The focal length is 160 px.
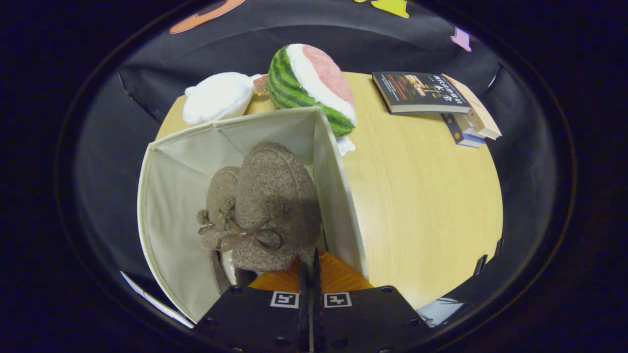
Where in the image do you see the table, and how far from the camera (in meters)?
(421, 197), 0.274 meters

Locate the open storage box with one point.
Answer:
(167,206)

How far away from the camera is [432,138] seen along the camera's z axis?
13.08 inches

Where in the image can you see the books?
(421, 92)

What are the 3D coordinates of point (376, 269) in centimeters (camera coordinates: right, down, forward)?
(11.1, 19.1, 22.4)

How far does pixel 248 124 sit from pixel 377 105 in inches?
14.08

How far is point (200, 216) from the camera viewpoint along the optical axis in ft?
0.591

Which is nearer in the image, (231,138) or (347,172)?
(231,138)

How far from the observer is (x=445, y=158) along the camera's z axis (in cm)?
31.2

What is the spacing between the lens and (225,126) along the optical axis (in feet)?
0.409

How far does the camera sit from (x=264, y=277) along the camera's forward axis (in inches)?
3.24

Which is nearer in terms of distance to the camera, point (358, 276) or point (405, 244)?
point (358, 276)

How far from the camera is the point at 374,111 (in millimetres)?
351

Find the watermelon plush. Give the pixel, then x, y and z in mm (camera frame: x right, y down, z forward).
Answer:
[302, 82], at (-18, -163, 203)

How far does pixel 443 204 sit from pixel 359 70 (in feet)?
1.986

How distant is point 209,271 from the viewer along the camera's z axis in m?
0.153

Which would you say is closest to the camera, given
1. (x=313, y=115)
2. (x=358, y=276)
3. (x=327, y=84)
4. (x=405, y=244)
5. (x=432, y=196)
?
(x=358, y=276)

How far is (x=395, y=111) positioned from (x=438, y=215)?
0.970 feet

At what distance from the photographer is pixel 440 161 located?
30.8 cm

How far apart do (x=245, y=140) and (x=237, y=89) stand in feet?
0.647

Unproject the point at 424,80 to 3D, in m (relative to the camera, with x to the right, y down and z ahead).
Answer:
(0.327, -0.334, 0.299)
